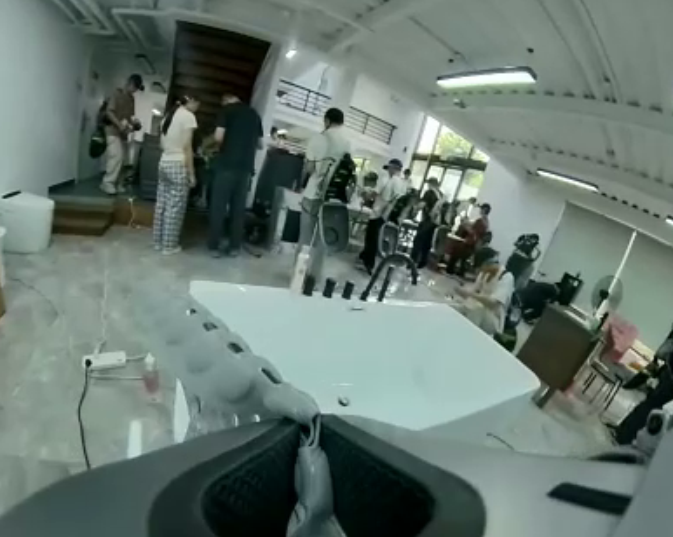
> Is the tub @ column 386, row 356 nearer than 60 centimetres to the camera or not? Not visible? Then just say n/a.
no
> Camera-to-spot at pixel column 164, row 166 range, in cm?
203
